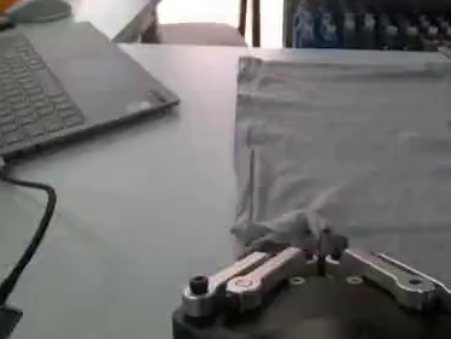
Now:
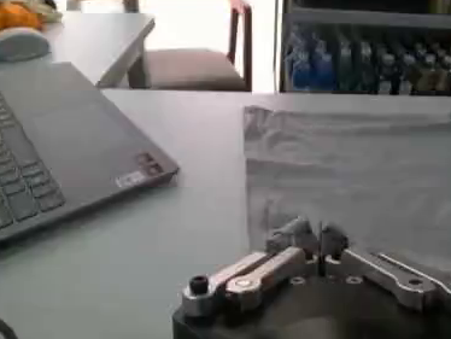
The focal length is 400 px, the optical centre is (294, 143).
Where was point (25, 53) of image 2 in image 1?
[50, 14]
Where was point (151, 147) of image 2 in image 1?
[157, 85]
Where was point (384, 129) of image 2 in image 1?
[363, 76]
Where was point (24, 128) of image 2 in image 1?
[51, 69]
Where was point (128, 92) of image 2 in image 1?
[140, 45]
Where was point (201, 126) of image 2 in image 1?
[202, 71]
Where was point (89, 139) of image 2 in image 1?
[105, 78]
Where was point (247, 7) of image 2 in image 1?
out of view
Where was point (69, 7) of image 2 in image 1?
out of view
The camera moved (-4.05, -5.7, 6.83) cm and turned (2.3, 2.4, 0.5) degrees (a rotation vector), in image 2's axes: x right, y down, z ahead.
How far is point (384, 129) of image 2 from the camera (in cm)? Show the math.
In image 1: (363, 76)
Lens distortion: small
With the camera's turn undone = (363, 76) rotated by (-2.3, -2.4, -0.5) degrees = (345, 92)
Shift in x = 345 - 384 = -39 px
Pixels from centre = 345 - 294 = 51 px
Depth = (focal length * move right - pixels from centre * move ahead) / shift = (400 * (-4.05) - 51 * 6.83) / (-39) = (-1620 - 348.33) / (-39) = -1968.33 / (-39) = 50.5 cm
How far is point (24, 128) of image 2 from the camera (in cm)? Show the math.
In image 1: (51, 69)
Lens distortion: small
With the camera's turn undone = (51, 69) rotated by (-2.3, -2.4, -0.5) degrees = (29, 86)
Shift in y = 86 - 128 = -42 px
Pixels from centre = 86 - 143 = -57 px
Depth = (focal length * move down - pixels from centre * move ahead) / shift = (400 * (-5.7) - (-57) * 6.83) / (-42) = (-2280 - (-389.31)) / (-42) = -1890.69 / (-42) = 45.0 cm
